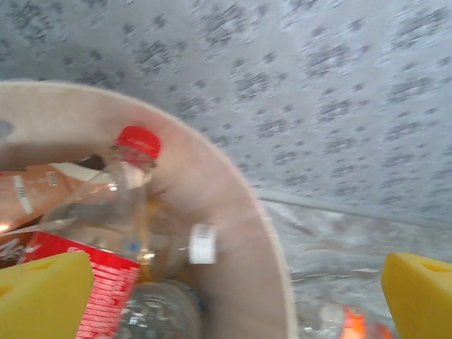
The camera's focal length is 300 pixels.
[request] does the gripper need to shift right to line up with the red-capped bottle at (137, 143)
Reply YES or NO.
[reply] NO.
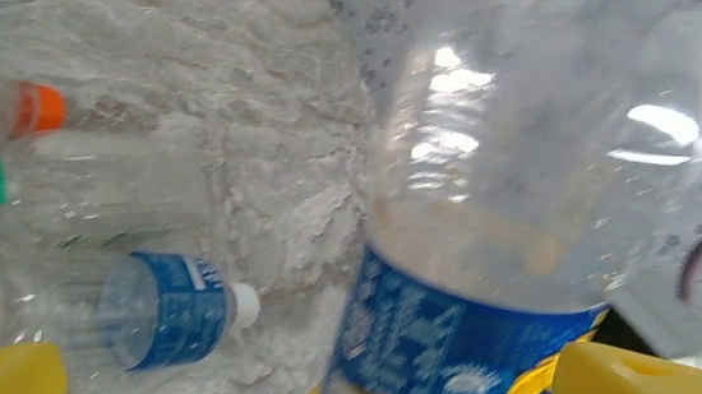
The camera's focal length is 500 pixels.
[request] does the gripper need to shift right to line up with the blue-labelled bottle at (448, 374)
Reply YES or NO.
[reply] YES.
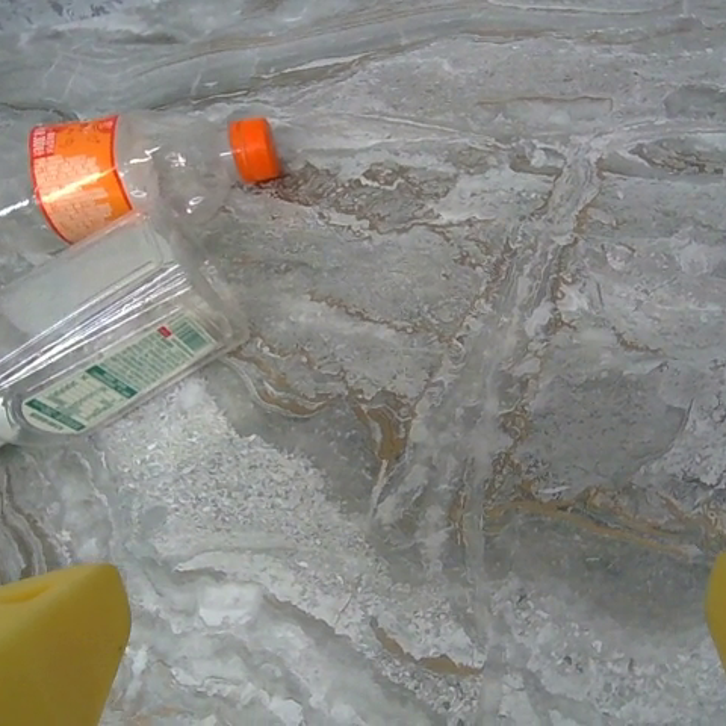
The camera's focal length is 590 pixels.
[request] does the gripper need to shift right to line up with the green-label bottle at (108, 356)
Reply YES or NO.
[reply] NO.
